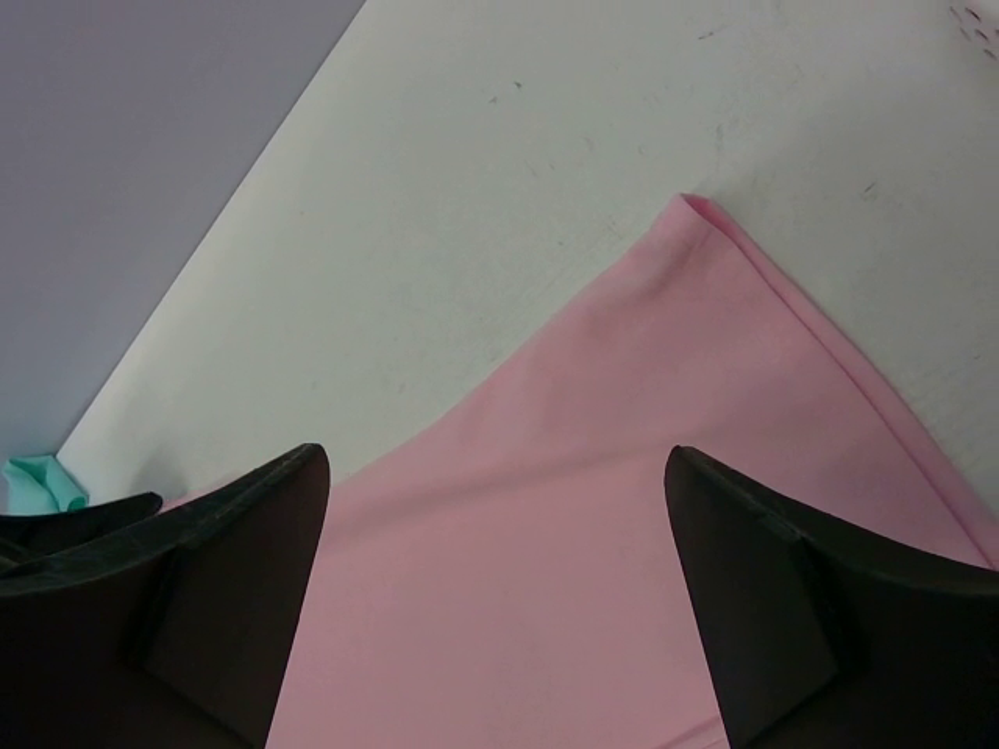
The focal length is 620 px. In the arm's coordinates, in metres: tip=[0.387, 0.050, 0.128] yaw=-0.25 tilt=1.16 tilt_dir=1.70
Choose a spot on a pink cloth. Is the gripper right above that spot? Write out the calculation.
Pink cloth: pixel (497, 601)
Where the gripper would land: (690, 456)
Error right in the image ≈ -0.097 m
Error up in the image ≈ -0.068 m
Image right, in the arm's axes = (cos(yaw), sin(yaw)) = (cos(-0.25), sin(-0.25)) = (0.969, -0.247)
Image up, in the arm's axes = (-sin(yaw), cos(yaw)) = (0.247, 0.969)
Move = error right × image right + error up × image up = -0.097 × (0.969, -0.247) + (-0.068) × (0.247, 0.969) = (-0.111, -0.042) m
Target = tip + move = (0.387, 0.050) + (-0.111, -0.042) = (0.276, 0.008) m
Distance to move = √((-0.111)² + (-0.042)²) = 0.119 m
Lined up (within 0.02 m)? 0.119 ≥ 0.02, so no
